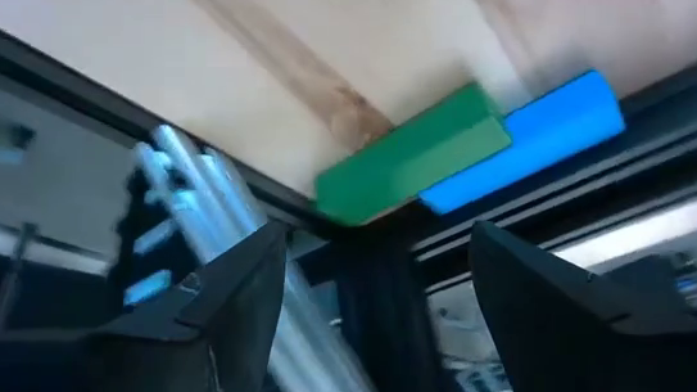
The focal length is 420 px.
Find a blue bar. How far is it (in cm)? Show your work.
Position in the image: (528, 134)
Edges: (420, 194), (615, 97)
Span in pixels = sqrt((615 - 420)^2 + (194 - 97)^2) = 218 px
Physical span: about 7.8 cm
Depth = focal length * physical span / span in pixels = 420 * 7.8 / 218 = 15.0 cm
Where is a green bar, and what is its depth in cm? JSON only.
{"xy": [416, 154], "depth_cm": 15.3}
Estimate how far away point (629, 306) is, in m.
0.064
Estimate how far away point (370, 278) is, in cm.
19.3
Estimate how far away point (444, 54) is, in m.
0.135
